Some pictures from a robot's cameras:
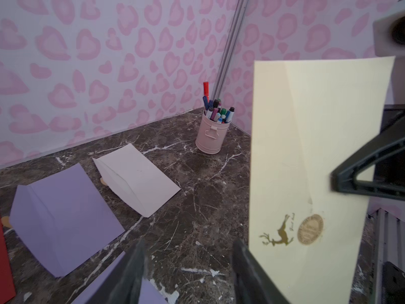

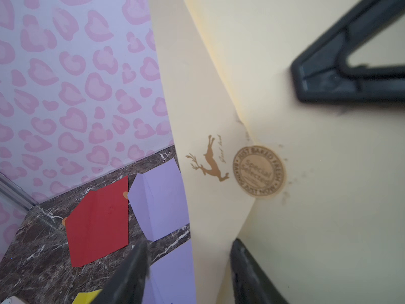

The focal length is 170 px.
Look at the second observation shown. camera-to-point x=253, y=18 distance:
7.7 cm
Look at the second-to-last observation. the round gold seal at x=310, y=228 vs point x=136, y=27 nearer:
the round gold seal at x=310, y=228
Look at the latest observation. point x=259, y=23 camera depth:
7.7 cm
